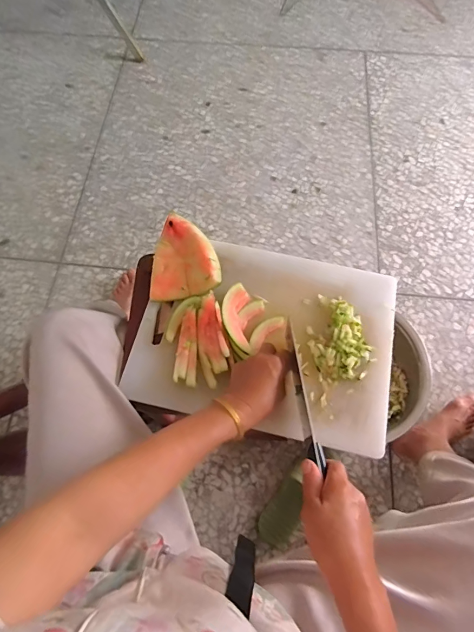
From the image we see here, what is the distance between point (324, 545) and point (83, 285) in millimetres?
962

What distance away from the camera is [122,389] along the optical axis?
559 millimetres

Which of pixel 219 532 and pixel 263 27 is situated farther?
pixel 263 27

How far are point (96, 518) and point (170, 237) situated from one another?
0.428 metres

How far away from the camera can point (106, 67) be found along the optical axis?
149.3cm

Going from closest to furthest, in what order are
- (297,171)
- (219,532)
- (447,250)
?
(219,532)
(447,250)
(297,171)

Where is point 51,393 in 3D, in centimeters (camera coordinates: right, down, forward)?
(-25.3, 10.5, 51.5)

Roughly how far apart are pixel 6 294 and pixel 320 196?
99.9 centimetres

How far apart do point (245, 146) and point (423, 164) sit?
23.71 inches

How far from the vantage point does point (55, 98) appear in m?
1.411

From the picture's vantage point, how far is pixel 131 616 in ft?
0.745

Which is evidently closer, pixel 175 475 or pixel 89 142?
pixel 175 475

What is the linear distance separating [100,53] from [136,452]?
1731mm

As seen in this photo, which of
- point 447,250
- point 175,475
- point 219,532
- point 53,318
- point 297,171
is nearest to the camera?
point 175,475

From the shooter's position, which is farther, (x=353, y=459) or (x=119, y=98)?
(x=119, y=98)

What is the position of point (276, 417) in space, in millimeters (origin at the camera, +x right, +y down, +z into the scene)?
(54, 141, 524)

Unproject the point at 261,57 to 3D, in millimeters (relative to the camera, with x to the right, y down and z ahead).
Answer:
(98, -1026, 1500)

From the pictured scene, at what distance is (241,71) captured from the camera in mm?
1467

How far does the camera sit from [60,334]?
524 millimetres

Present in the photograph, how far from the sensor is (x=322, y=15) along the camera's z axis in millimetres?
1597

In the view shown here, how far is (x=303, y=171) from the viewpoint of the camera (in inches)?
49.87

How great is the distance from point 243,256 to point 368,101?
3.658ft

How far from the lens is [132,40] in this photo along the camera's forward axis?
1.492m
